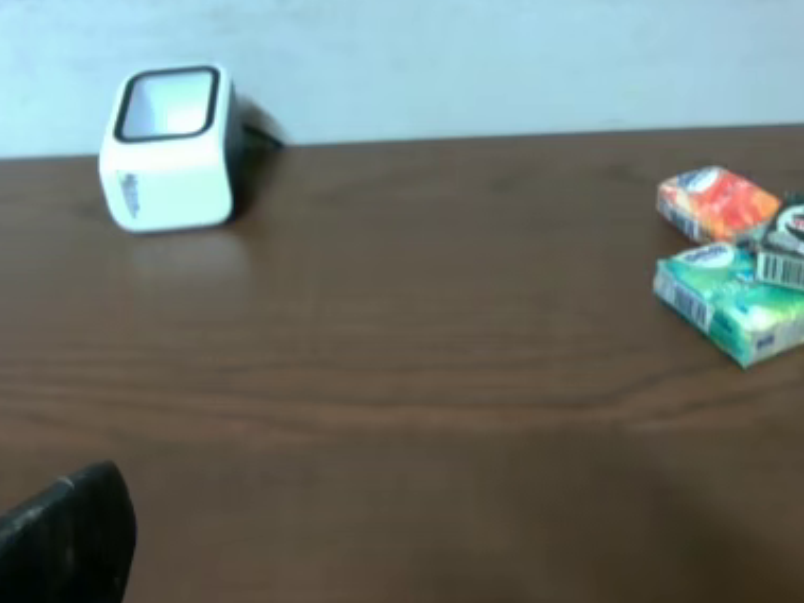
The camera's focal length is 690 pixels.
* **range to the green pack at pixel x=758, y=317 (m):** 0.350
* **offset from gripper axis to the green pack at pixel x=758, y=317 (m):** right by 0.147, down by 0.101
